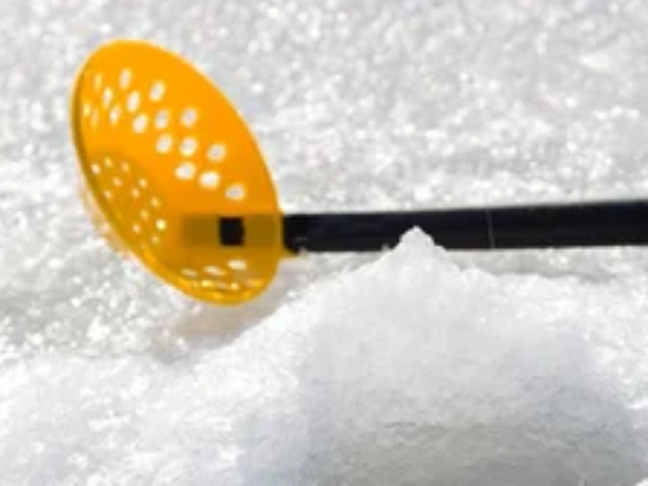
Work out how long the perforated scoop head near (175, 172) is. (in centimetres) Format: JSON
=> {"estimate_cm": 13}
Let me know the depth of the perforated scoop head near (175, 172). (in centimetres) Format: JSON
=> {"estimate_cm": 160}
